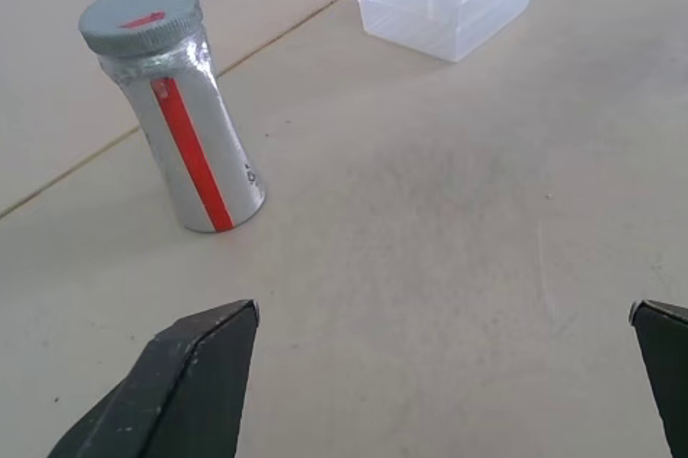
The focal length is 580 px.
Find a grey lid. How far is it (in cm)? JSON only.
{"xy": [136, 21], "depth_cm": 22.3}
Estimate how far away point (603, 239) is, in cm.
26.3
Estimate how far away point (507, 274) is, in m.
0.255
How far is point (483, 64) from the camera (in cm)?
36.6
